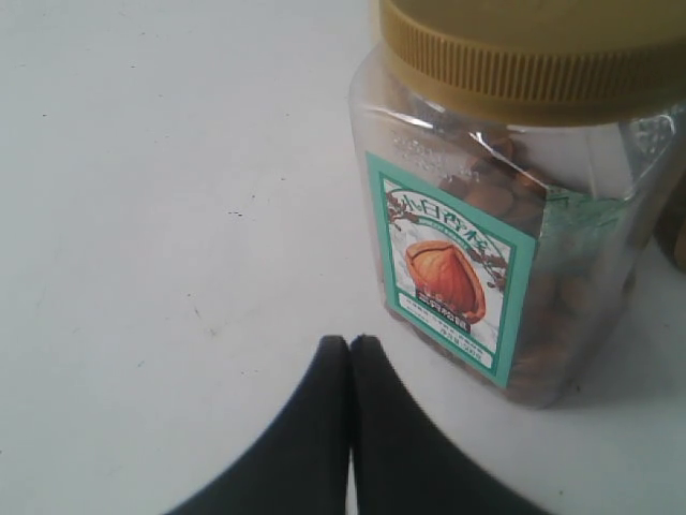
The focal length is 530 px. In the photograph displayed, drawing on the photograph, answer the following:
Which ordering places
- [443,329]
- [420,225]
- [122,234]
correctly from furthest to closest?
[122,234], [443,329], [420,225]

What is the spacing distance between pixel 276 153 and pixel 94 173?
4.86 inches

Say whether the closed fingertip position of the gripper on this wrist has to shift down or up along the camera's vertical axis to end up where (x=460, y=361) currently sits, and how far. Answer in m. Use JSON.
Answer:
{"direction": "down", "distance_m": 0.024}

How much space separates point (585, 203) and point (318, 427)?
84mm

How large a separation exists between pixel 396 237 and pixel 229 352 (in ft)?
0.374

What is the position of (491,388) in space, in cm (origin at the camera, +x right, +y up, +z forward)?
(6.3, -6.5, 22.3)

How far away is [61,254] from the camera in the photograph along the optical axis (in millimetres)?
309

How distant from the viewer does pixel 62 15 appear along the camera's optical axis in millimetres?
530

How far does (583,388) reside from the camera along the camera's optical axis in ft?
0.720

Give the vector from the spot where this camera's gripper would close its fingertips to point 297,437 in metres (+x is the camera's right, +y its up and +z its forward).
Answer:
(-0.008, 0.002, -0.043)

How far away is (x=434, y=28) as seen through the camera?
0.395ft

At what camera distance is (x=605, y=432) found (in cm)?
20.7

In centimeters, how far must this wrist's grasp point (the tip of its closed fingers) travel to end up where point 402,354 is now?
12.4

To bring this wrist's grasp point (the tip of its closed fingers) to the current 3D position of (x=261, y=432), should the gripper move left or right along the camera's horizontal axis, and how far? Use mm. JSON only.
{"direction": "left", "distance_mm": 36}

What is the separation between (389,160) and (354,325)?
0.115 m

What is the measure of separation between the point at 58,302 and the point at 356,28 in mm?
302

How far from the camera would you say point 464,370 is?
0.230 metres

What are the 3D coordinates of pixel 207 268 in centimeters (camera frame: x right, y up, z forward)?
(-7.3, -1.9, 28.7)

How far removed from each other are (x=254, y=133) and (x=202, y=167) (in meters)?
0.044

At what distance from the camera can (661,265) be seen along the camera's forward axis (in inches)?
9.93

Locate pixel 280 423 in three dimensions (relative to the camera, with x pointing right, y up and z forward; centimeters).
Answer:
(-0.9, -2.9, 8.1)

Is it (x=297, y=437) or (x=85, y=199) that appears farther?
(x=85, y=199)

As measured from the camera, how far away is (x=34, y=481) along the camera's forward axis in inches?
8.77

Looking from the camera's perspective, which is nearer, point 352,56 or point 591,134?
point 591,134

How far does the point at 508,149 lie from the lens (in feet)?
0.421

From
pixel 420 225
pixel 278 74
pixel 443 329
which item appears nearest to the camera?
pixel 420 225

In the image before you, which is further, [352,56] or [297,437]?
[352,56]
